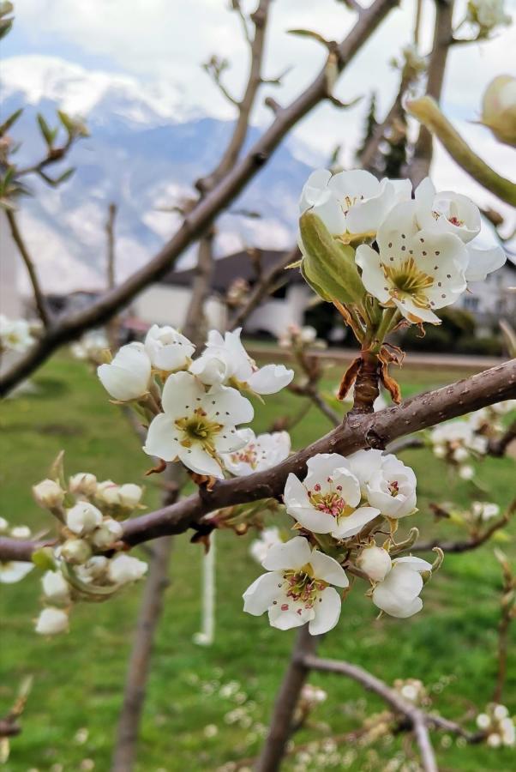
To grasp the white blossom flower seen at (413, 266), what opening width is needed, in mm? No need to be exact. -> 35
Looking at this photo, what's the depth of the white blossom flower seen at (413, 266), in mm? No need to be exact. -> 381
